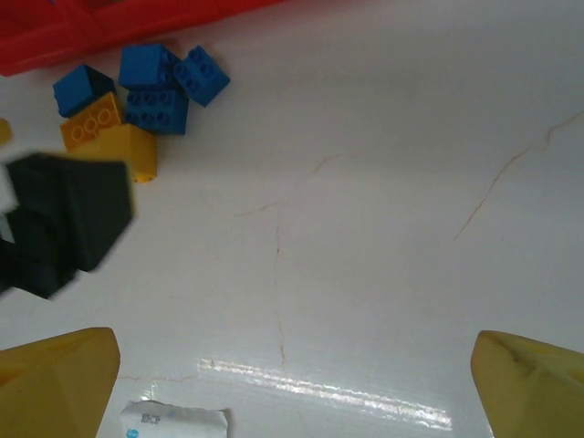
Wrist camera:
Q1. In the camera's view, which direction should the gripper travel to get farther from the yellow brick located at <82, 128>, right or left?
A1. right

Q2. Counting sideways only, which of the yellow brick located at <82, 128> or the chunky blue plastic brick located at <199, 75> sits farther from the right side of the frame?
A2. the yellow brick

